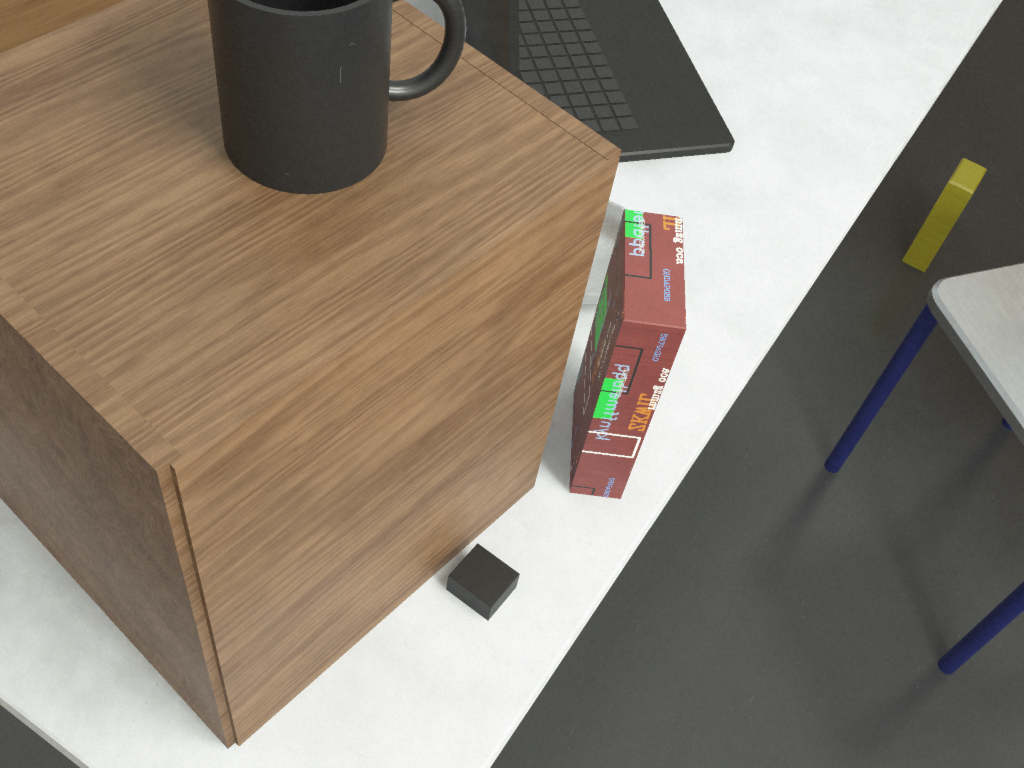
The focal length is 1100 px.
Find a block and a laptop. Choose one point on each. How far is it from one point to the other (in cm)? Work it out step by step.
Block: at (482, 581), depth ≈ 73.1 cm
Laptop: at (605, 70), depth ≈ 108.7 cm
Gap across the image ≈ 45.3 cm
Depth gap = 108.7 - 73.1 = 35.6 cm
Total distance = √(gap across the image² + depth gap²) = √(45.3² + 35.6²) = 57.6 cm
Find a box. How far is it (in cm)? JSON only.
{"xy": [628, 352], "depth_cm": 67.2}
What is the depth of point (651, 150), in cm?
102.6
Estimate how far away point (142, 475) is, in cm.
43.6
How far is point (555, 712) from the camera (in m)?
1.608
